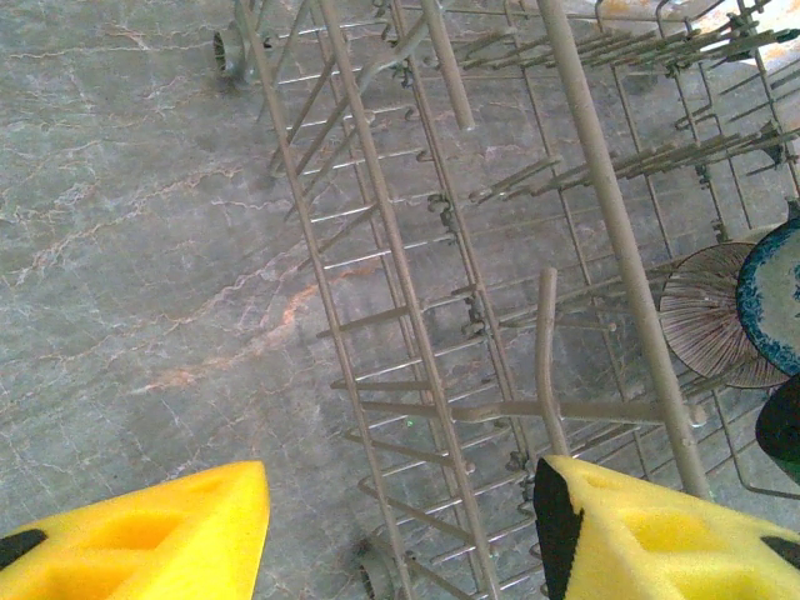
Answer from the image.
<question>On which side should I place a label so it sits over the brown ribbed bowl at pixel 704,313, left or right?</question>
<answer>right</answer>
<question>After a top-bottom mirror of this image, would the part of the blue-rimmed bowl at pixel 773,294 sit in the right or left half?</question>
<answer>right</answer>
